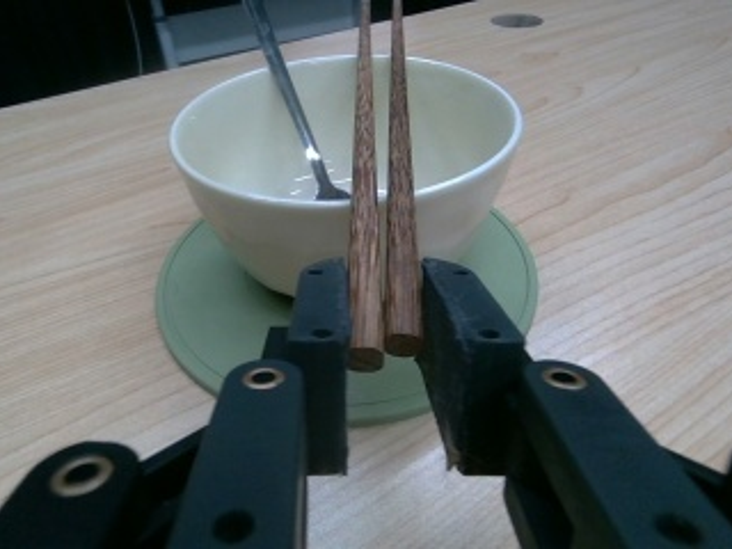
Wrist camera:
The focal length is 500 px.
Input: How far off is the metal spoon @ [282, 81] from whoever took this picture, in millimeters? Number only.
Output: 210
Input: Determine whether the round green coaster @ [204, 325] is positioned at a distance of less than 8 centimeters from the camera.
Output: No
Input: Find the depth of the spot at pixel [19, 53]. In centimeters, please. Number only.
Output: 144.1
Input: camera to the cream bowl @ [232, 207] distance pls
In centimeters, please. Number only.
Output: 14.2
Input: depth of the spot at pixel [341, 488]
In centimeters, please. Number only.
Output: 14.6
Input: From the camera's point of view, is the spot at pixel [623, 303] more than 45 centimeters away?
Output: No
